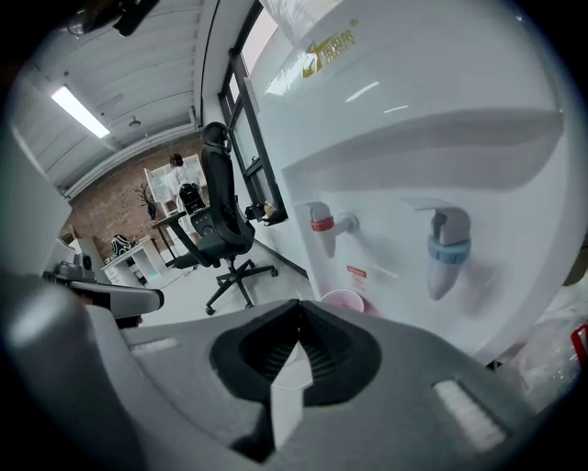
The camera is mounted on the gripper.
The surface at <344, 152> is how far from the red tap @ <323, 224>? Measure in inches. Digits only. 2.7
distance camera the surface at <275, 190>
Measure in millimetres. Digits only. 1470
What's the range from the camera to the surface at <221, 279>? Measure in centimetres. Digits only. 127.0
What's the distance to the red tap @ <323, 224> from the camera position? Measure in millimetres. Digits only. 134
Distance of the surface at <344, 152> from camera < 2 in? nope
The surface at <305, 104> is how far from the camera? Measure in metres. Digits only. 0.095
